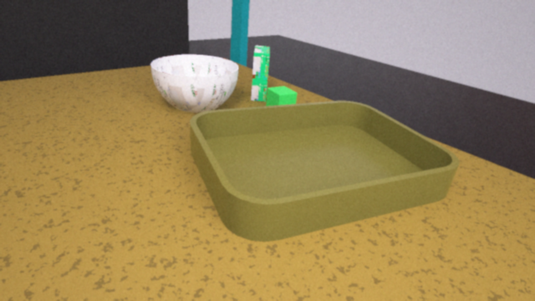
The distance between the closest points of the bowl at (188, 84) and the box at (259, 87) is 0.035 m.
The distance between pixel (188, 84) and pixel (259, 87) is 0.169 m.
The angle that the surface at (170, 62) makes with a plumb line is 3 deg.
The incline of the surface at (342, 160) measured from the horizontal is 0 deg.
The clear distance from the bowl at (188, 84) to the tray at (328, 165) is 0.070 m.
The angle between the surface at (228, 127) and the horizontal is 90 deg.
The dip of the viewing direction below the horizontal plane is 28 deg.
